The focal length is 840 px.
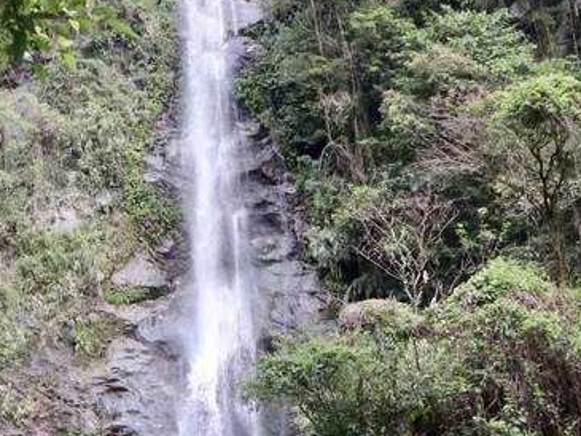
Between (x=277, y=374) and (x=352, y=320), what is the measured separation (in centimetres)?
98

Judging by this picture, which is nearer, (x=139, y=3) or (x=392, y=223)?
(x=392, y=223)

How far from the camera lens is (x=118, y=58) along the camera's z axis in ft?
56.5

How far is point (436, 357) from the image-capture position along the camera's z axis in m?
7.37

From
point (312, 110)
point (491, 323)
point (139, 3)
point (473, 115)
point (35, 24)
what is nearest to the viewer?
point (35, 24)

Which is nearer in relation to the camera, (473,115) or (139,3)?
(473,115)

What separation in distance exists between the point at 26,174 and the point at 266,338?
5.04 m

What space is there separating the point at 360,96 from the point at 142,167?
4.36 metres

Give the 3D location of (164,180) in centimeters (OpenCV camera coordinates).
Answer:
(-243, -73, 1582)

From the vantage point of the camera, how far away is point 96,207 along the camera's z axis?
14785mm

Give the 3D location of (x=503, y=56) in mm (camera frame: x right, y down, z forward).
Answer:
(2993, -2330, 12151)

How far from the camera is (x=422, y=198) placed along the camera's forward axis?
458 inches

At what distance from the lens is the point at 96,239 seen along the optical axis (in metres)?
14.2

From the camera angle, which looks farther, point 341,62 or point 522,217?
point 341,62

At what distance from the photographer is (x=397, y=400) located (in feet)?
24.2

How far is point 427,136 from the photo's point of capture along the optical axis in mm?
12074

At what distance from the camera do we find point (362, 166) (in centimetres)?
1405

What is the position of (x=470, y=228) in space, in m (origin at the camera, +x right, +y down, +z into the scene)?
(2.34, 0.10, 11.48)

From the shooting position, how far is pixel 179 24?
18.4m

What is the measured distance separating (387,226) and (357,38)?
4.80 metres

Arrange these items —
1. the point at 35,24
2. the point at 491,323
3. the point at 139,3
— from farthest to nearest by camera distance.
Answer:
1. the point at 139,3
2. the point at 491,323
3. the point at 35,24

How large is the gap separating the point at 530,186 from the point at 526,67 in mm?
3114

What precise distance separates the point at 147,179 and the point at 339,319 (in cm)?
759
